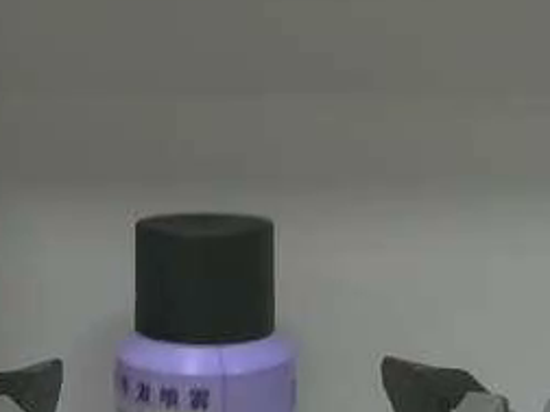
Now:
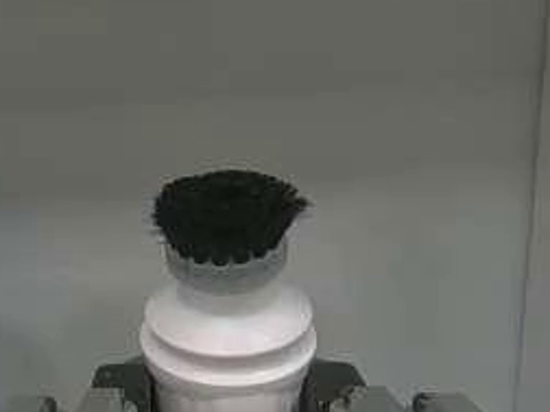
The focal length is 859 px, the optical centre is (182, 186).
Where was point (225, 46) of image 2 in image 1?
[515, 39]
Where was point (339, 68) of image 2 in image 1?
out of view
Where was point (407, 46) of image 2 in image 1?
out of view
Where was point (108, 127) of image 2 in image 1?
[393, 114]
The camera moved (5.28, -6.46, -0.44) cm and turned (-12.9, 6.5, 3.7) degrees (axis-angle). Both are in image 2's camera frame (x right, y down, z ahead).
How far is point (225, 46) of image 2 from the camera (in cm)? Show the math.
Same point in image 1: (515, 39)
Lens distortion: small
Corrected for the turn = (515, 39) rotated by (12.9, -6.5, -3.7) degrees = (409, -181)
Shift in y = -181 - 46 = -227 px
Pixels from centre = -181 - 186 = -367 px
Depth = (focal length * move down - pixels from centre * move ahead) / shift = (859 * (-6.46) - (-367) * (-0.44)) / (-227) = (-5549.14 - 161.48) / (-227) = -5710.62 / (-227) = 25.2 cm
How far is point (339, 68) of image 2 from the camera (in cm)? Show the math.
Same point in image 1: out of view, so can't triangulate
Estimated depth ≈ 25.5 cm
